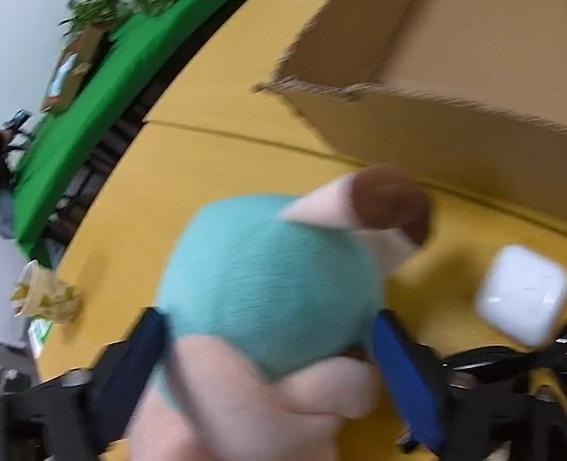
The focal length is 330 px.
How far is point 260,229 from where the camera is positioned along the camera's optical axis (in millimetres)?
103

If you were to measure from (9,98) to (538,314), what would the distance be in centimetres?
224.1

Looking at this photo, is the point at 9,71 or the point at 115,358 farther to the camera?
the point at 9,71

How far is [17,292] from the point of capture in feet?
0.92

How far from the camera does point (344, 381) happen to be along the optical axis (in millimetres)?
94

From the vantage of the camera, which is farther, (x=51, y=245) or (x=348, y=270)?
(x=51, y=245)

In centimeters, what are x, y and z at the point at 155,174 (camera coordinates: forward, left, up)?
(33.1, 14.0, 6.1)

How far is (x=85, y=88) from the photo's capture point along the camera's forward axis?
0.93 meters

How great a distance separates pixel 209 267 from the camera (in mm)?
102

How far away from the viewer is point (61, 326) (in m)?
0.31

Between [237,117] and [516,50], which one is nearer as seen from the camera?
[516,50]

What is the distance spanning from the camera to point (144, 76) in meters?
0.74

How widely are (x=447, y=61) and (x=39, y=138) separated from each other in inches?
60.01

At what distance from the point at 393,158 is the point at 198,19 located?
889mm

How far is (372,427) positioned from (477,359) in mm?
58

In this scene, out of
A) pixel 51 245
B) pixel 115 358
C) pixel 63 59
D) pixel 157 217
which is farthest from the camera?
pixel 63 59

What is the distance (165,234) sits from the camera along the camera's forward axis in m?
0.27

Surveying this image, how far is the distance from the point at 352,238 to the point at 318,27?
0.454ft

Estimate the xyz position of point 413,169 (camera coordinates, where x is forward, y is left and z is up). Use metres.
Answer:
(0.171, -0.074, 0.034)

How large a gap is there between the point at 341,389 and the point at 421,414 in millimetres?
31

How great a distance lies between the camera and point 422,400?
68mm

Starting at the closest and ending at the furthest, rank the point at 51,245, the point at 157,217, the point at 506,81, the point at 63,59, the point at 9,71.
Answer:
1. the point at 506,81
2. the point at 157,217
3. the point at 51,245
4. the point at 63,59
5. the point at 9,71

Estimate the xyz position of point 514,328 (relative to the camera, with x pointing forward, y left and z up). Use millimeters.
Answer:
(108, -99, -42)
